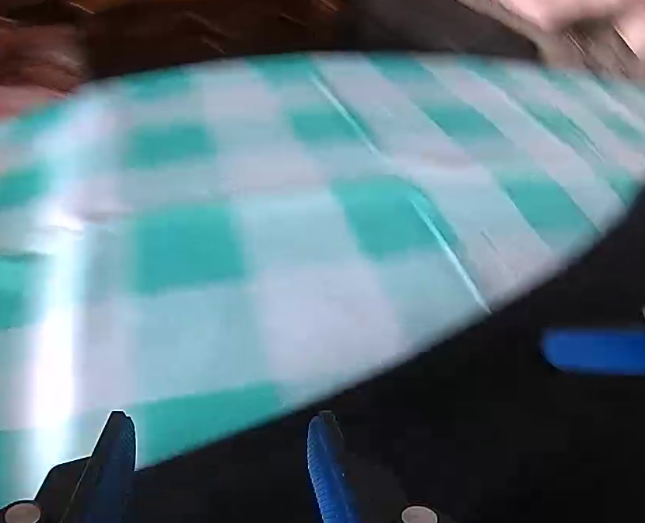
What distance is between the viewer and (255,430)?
0.551ft

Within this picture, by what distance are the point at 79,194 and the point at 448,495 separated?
0.853ft

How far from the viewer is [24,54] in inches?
30.81

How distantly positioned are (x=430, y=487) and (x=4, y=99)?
82.7cm

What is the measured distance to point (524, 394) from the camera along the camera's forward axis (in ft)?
0.602

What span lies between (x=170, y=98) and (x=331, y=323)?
0.869ft

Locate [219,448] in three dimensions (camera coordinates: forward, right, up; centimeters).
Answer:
(16.1, -3.5, -6.7)

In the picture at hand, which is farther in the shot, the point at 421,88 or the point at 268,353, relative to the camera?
the point at 421,88

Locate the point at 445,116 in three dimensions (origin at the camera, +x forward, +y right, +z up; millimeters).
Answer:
(384, 106, 122)

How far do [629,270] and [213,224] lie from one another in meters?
0.257

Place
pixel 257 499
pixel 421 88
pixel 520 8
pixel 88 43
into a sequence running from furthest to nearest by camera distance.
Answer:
pixel 88 43 > pixel 520 8 > pixel 421 88 > pixel 257 499

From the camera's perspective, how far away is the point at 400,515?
0.077 meters

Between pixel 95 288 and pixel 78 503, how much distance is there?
161 millimetres

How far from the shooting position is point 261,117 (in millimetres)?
350

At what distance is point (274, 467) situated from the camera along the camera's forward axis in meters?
0.157

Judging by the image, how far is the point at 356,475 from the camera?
0.091m

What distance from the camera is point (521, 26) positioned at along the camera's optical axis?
69.6 cm

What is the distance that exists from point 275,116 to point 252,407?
0.242 metres

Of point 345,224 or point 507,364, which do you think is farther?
point 345,224

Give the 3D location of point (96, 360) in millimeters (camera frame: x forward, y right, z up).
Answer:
(184, -95, -41)

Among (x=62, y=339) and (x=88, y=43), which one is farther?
(x=88, y=43)

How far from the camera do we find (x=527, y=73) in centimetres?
51.8

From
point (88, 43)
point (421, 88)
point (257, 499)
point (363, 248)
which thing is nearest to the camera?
point (257, 499)
